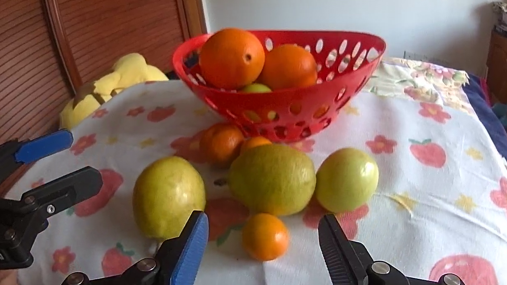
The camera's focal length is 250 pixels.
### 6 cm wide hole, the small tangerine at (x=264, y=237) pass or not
Yes.

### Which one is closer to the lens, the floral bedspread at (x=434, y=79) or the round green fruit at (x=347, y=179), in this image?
Should be the round green fruit.

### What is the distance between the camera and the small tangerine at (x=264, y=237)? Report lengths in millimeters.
The camera is 162 mm from the small tangerine at (x=264, y=237).

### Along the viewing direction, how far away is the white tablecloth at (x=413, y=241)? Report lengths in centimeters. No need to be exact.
Estimated at 17 cm.

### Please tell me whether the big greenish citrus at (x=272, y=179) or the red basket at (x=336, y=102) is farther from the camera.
The red basket.

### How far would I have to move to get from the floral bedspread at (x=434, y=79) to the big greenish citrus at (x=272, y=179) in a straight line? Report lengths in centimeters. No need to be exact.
roughly 118 cm

